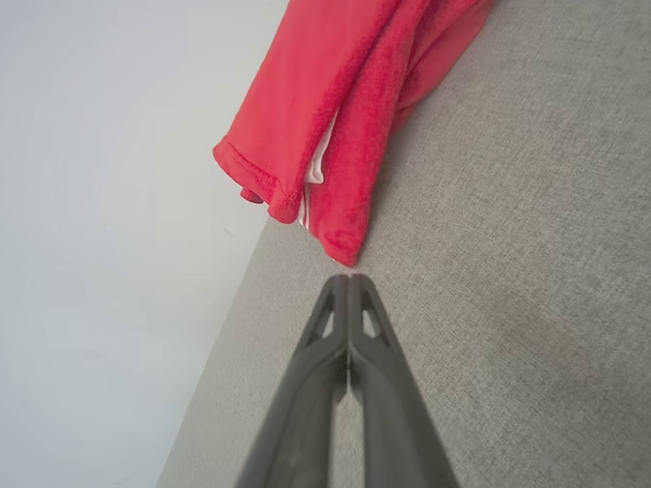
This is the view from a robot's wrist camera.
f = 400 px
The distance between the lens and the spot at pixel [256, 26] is 18 inches.
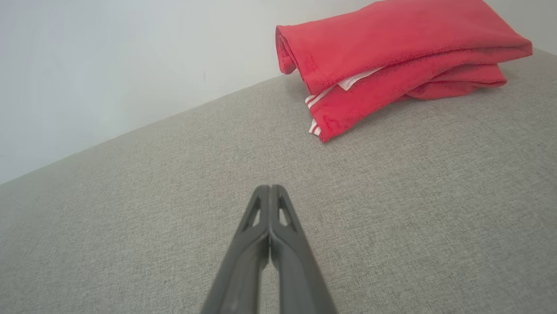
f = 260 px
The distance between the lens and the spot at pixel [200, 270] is 6 inches.
